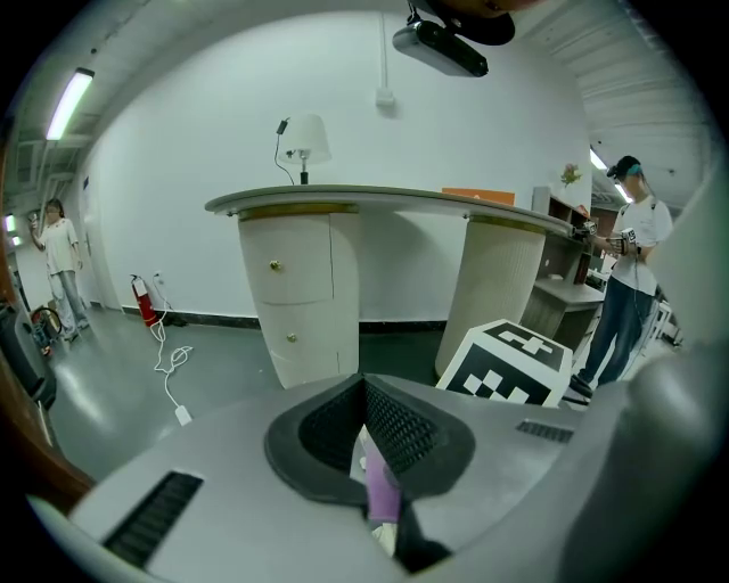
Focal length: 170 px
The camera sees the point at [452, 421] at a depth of 0.05 m.
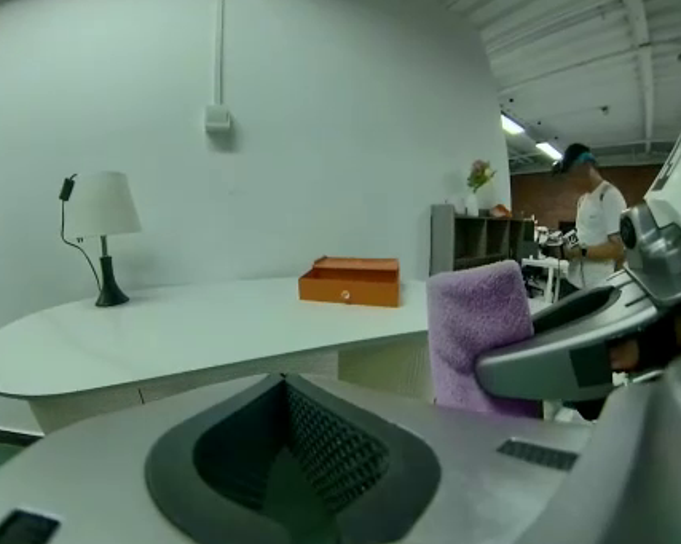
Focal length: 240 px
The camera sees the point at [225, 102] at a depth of 0.66 m.
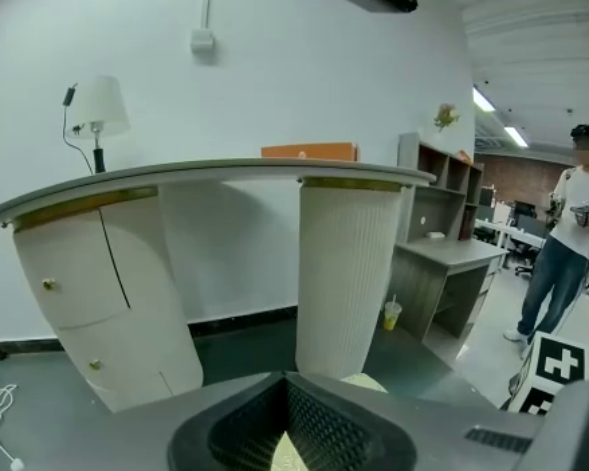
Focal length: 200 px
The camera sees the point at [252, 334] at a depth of 0.93 m.
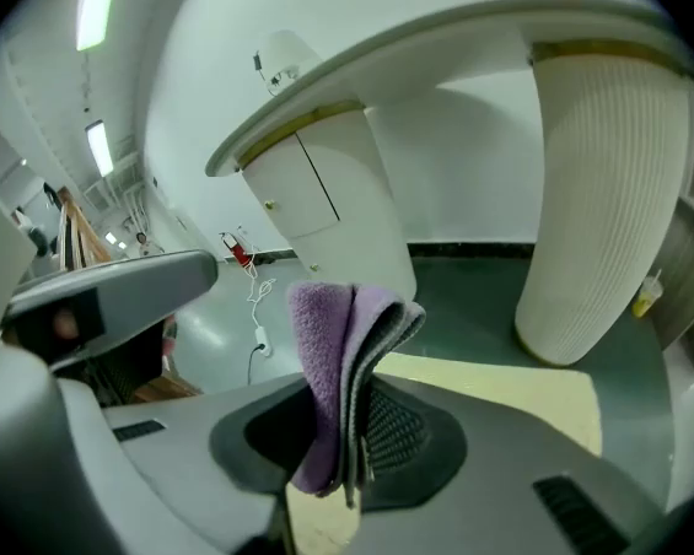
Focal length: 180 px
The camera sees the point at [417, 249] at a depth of 0.94 m.
